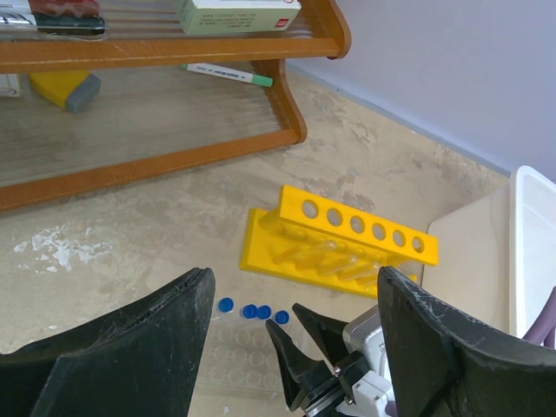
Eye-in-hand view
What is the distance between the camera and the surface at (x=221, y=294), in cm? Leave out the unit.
42.8
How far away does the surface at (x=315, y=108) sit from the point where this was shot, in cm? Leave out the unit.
58.8
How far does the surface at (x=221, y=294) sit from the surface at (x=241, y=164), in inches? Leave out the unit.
6.6
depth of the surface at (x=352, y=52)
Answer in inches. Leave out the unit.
22.6
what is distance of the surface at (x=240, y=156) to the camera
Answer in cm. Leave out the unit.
47.7
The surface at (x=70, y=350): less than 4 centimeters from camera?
no
